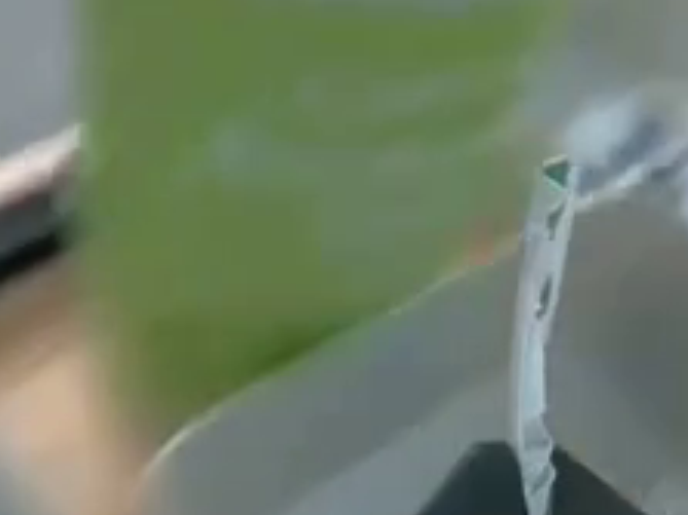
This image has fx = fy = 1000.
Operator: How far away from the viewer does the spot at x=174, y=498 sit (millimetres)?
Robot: about 232 mm
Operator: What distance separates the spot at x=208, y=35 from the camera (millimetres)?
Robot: about 180 mm
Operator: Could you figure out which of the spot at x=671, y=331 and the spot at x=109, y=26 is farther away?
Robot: the spot at x=671, y=331
